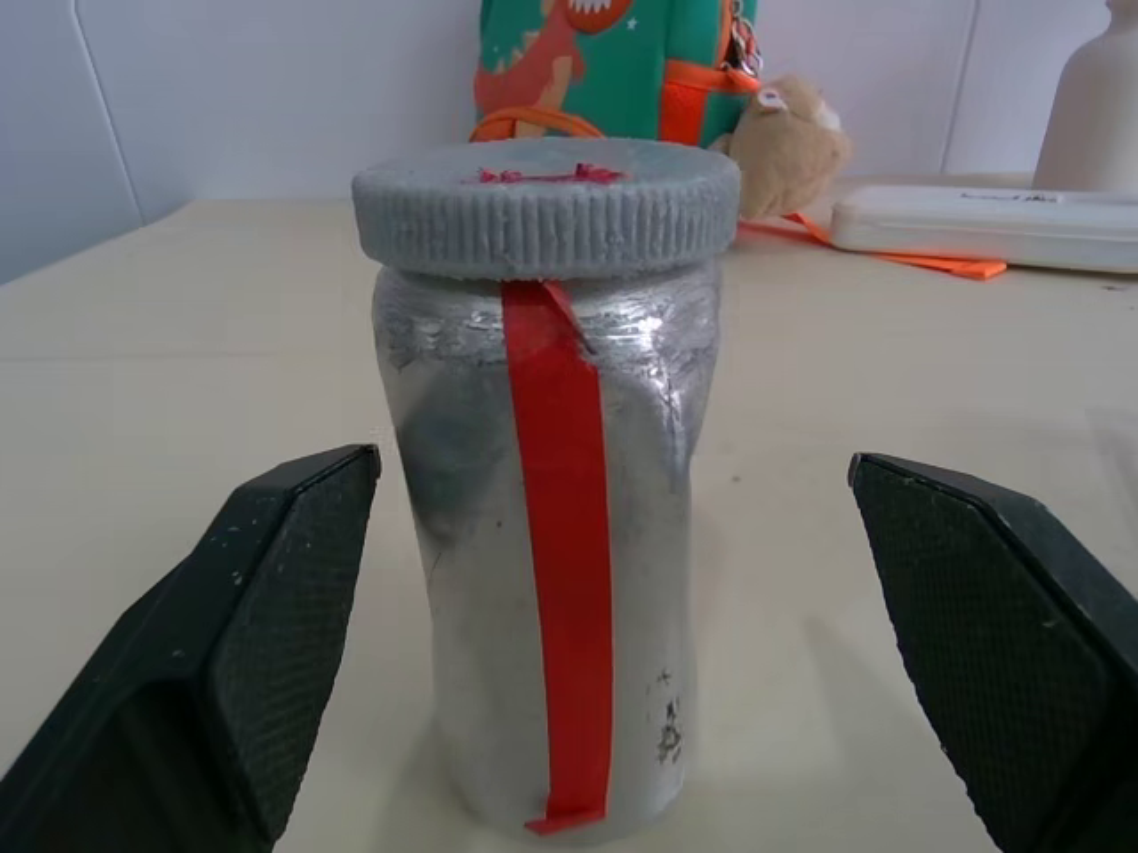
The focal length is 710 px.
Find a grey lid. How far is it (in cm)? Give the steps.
Location: (429, 217)
Edge pixels: (356, 208), (737, 208)
Size in the image = 737 - 356 = 381 px
Real size ≈ 4.4 cm
Depth = focal length · real size / size in the image = 710 · 4.4 / 381 = 8.2 cm
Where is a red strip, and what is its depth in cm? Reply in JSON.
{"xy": [555, 386], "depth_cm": 7.7}
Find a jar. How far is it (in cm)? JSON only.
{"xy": [546, 318], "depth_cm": 7.6}
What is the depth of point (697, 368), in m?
0.08
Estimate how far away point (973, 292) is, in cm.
36.2
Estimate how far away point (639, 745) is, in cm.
10.3
